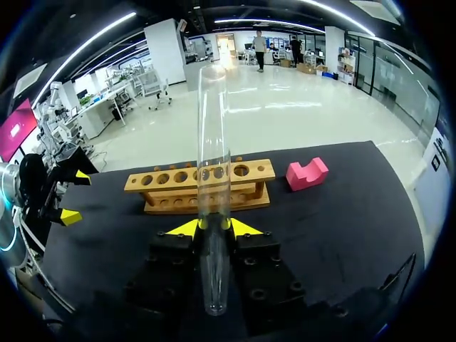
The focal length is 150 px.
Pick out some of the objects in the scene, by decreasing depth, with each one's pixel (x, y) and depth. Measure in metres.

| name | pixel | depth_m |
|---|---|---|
| white office chair | [249, 56] | 4.996 |
| white desk | [268, 59] | 4.882 |
| white office chair | [275, 54] | 4.694 |
| cardboard box | [284, 63] | 4.637 |
| white office chair | [282, 54] | 4.597 |
| cardboard box | [303, 68] | 4.062 |
| white office chair | [122, 98] | 3.007 |
| white office chair | [151, 84] | 2.533 |
| white desk | [110, 95] | 2.308 |
| wooden test tube rack | [254, 186] | 0.274 |
| pink plastic block | [299, 177] | 0.241 |

